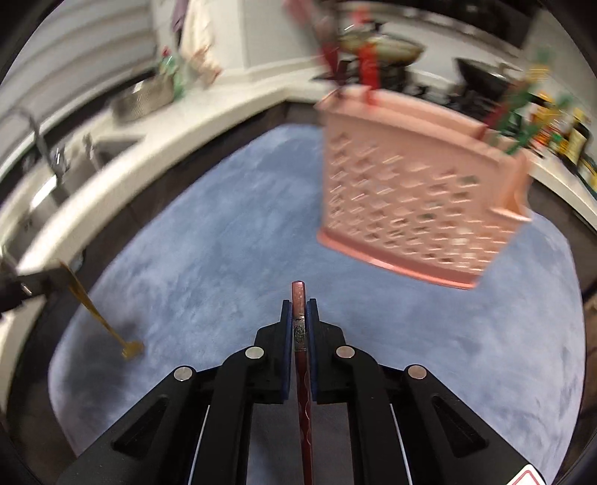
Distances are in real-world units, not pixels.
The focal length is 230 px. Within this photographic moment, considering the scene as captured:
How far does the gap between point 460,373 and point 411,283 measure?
0.102m

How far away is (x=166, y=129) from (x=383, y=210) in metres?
0.437

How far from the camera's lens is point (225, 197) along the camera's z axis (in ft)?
0.972

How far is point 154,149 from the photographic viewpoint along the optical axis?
0.301 m

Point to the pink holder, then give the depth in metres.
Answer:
(417, 208), 0.156 metres

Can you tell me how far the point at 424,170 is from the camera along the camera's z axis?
131 millimetres

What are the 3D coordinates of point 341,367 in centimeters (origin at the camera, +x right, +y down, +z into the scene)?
(1.4, 4.0, 7.2)

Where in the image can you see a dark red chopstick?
(300, 358)

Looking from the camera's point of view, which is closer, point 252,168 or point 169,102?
point 252,168

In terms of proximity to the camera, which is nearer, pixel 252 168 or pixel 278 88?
pixel 252 168

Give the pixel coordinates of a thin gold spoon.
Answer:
(97, 317)

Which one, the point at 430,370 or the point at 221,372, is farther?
the point at 430,370

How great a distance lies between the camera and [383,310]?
7.50 inches

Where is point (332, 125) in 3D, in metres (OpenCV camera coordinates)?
(0.023, -0.086, 0.142)

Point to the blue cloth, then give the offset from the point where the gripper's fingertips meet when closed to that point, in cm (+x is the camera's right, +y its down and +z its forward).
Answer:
(223, 243), offset (-8.6, -4.5, 11.9)

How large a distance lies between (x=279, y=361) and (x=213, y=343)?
130 millimetres

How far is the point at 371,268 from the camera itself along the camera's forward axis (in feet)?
0.716

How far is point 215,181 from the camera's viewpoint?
322mm

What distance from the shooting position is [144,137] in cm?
35.7

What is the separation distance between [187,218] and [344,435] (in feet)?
0.974

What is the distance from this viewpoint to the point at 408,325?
0.179 meters
